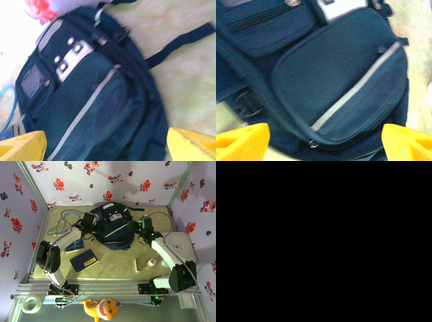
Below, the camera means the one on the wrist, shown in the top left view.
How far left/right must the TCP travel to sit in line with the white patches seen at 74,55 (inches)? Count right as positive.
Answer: -2.8
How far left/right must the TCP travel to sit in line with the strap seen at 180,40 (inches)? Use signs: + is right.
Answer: 5.8
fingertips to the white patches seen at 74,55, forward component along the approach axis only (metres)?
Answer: 0.257
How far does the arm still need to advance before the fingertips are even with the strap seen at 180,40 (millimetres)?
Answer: 207
